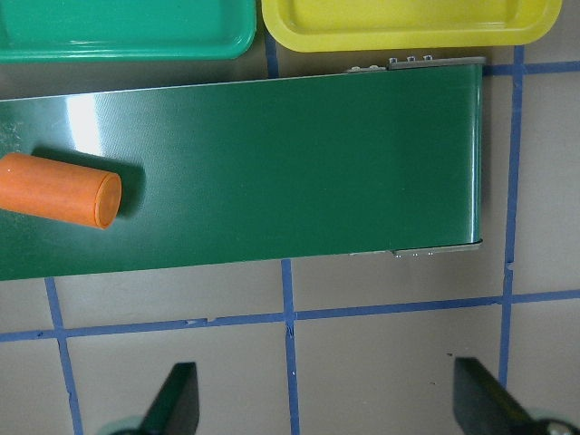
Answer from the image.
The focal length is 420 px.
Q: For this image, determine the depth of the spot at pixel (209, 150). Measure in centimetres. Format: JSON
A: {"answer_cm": 34.9}
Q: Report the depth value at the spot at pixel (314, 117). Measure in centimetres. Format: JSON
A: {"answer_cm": 34.5}
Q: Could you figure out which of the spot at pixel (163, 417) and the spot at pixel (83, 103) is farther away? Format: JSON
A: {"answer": "spot at pixel (83, 103)"}
